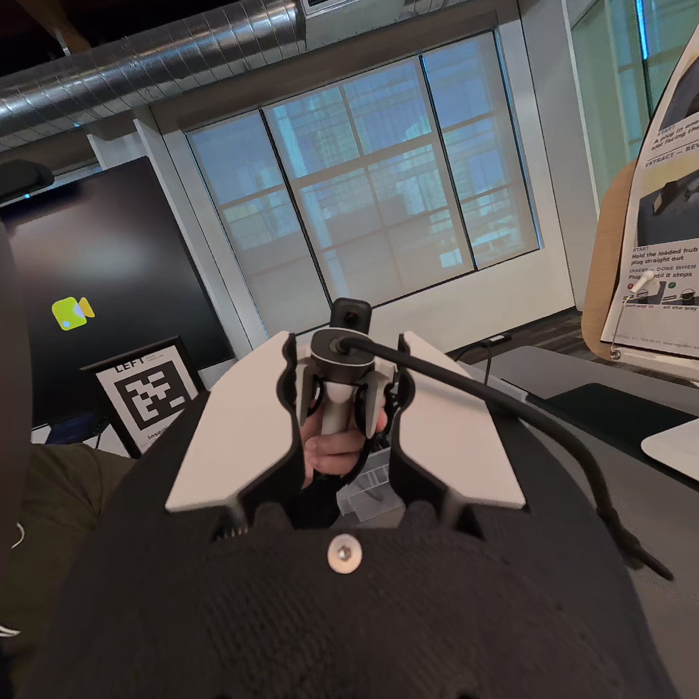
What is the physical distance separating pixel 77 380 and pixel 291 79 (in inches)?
111.79

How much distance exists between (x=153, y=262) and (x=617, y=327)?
163.3 centimetres

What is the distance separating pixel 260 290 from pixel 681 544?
300.0cm

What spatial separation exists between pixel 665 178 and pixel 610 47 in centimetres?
352.0

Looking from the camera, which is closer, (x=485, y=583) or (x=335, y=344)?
(x=485, y=583)

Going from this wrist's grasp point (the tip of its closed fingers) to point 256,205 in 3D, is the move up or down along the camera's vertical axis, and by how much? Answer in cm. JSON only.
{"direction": "up", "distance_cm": 135.9}

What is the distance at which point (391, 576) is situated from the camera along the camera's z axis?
1.87 inches

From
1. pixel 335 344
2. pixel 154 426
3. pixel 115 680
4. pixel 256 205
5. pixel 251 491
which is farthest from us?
pixel 256 205

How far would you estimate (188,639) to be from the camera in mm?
41

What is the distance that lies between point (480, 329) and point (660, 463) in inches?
115.52

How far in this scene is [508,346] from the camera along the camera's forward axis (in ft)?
9.30

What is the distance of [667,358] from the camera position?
288mm

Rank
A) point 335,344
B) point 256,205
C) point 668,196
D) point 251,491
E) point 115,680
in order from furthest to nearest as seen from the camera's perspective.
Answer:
point 256,205 → point 668,196 → point 335,344 → point 251,491 → point 115,680

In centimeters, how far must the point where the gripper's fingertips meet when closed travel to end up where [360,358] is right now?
3.1

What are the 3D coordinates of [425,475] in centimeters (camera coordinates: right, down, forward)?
(1.7, 2.9, 6.7)

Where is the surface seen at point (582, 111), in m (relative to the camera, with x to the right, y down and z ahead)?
(1.909, -1.948, 2.405)

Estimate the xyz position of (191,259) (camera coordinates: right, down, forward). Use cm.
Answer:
(-74.7, -42.5, 138.8)

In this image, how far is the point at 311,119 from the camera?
2688 mm

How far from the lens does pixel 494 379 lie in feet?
1.50

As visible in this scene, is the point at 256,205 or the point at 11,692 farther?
the point at 256,205

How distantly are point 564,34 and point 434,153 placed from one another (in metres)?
1.18

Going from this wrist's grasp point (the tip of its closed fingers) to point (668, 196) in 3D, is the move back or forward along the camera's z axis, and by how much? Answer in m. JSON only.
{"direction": "forward", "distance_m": 0.154}

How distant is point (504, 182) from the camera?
2.93 meters

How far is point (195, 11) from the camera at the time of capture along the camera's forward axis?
2.17 m

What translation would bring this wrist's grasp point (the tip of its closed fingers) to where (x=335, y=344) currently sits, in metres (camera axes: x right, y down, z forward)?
(-0.007, 0.004, 0.025)

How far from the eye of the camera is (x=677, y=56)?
2.85 m

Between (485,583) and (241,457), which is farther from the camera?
(241,457)
